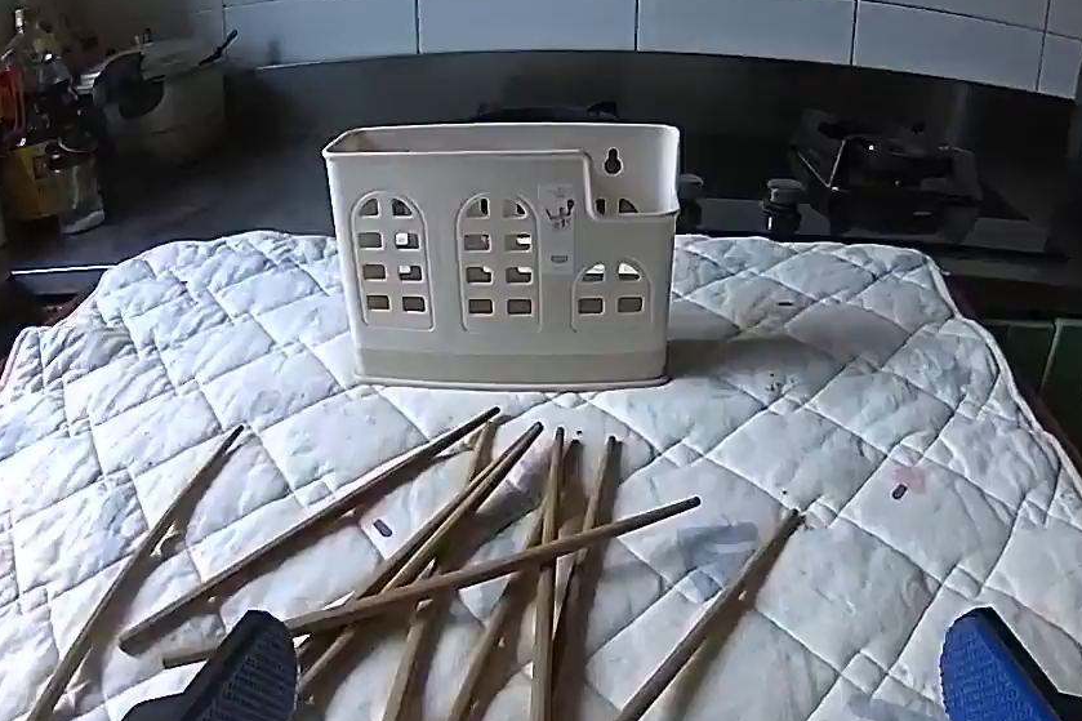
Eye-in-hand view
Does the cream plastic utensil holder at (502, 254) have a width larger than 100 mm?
Yes
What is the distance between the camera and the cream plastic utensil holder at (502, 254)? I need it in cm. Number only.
42.8
